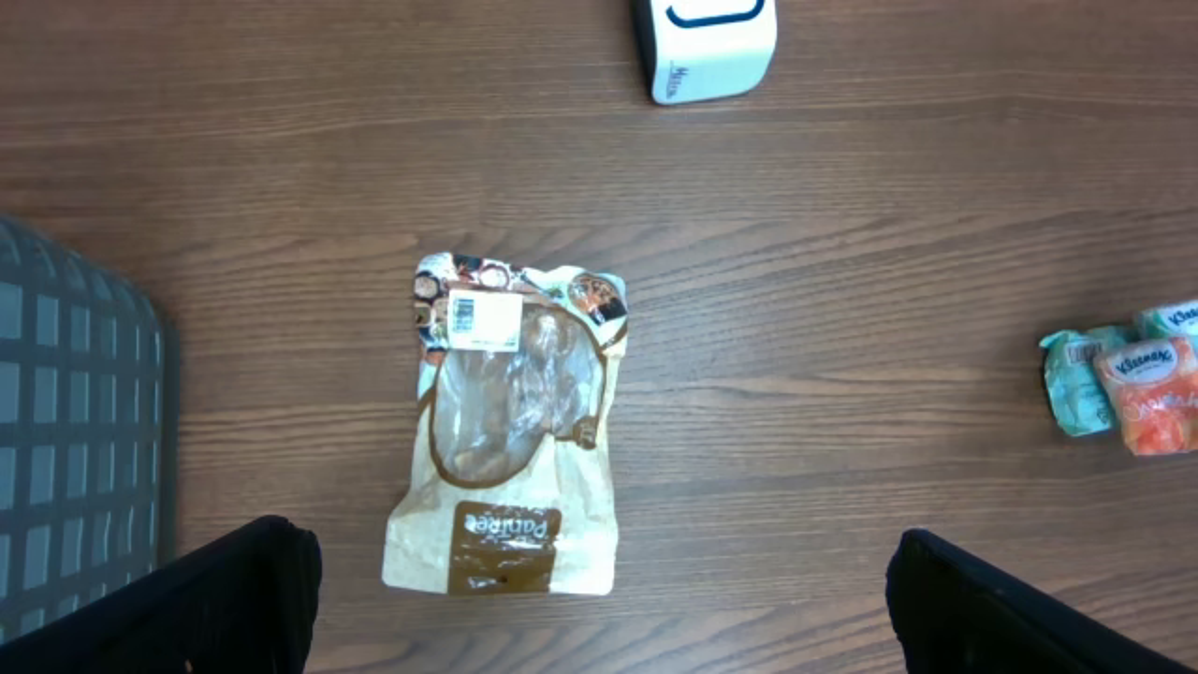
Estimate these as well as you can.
(1) Would the white printed label @ (483, 311) make it through a 3.4 centimetres-wide passage? Return a boolean.
Solution: False
(2) Which is closest to the camera between the teal packet @ (1082, 412) and the grey gridded bin?
Solution: The grey gridded bin.
(3) Report the depth value at the white printed label @ (483, 311). Write numbers in words.
Solution: Forty-one centimetres.
